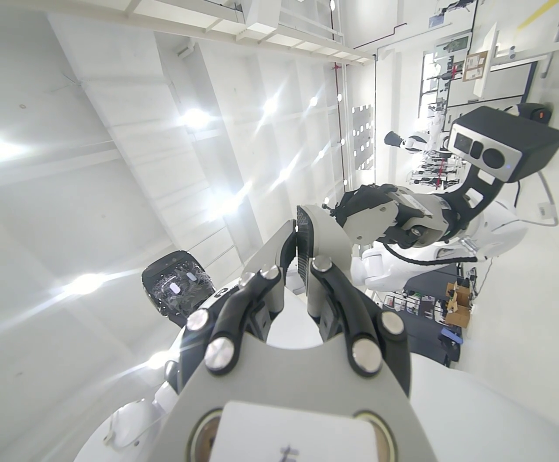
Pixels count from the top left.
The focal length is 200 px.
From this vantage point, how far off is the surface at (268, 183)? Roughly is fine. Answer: 5.3 metres
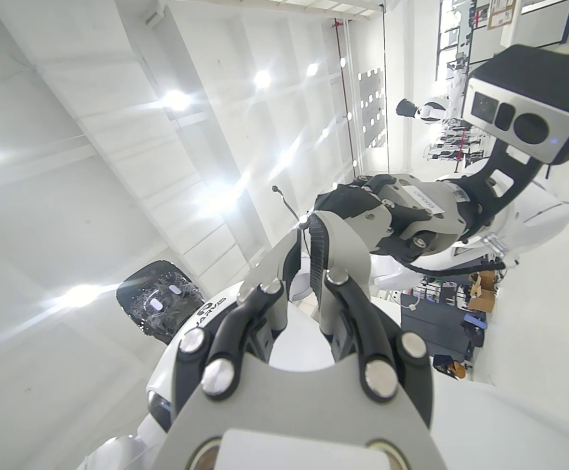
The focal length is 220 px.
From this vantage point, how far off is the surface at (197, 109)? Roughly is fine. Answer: 4.1 metres
